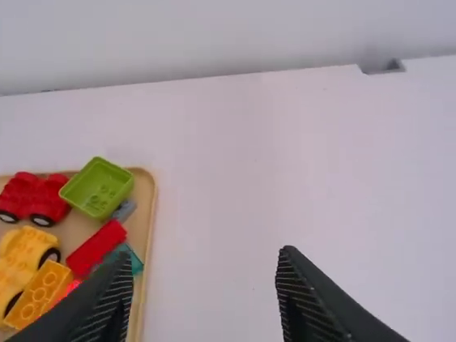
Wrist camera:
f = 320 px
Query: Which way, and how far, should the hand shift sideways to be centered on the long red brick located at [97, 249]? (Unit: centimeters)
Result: left 10.9 centimeters
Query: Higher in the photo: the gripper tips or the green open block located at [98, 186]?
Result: the green open block located at [98, 186]
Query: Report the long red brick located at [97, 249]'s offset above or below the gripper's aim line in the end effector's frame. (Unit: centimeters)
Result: down 16.0 centimeters
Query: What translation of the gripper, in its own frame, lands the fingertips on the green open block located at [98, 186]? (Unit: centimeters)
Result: left 12.5 centimeters, down 13.0 centimeters, forward 24.6 centimeters
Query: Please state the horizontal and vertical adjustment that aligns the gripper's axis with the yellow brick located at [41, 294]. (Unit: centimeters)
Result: left 15.9 centimeters, down 18.9 centimeters
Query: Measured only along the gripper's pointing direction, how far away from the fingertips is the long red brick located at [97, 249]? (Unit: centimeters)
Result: ~17.5 centimeters
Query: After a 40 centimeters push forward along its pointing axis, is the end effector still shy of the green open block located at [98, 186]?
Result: nope
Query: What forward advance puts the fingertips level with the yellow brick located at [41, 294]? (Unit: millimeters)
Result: ~143 millimeters
